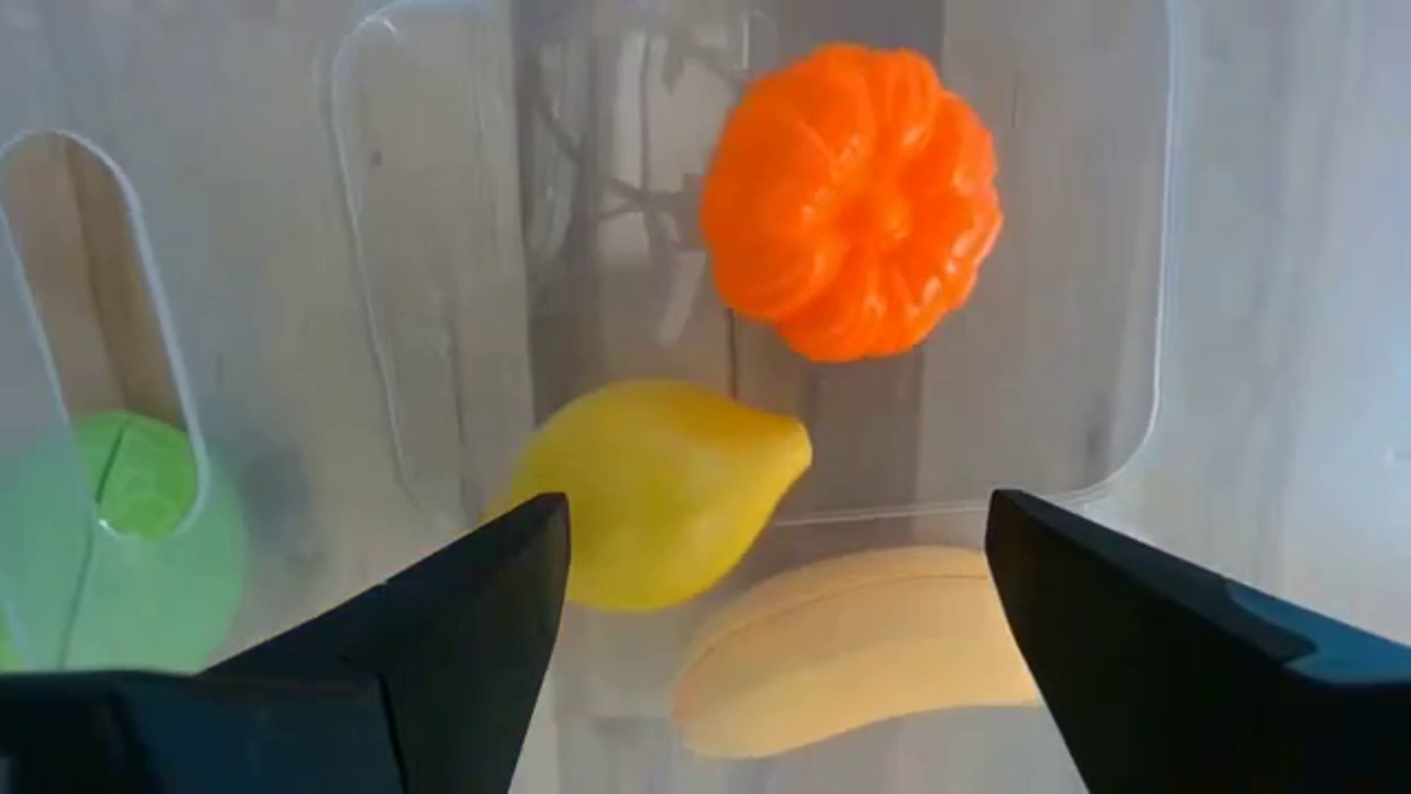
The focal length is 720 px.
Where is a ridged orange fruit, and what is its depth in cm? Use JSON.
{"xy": [852, 199], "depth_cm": 12.0}
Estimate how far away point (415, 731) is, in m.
0.064
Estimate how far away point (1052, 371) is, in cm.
16.1
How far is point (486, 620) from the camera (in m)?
0.077
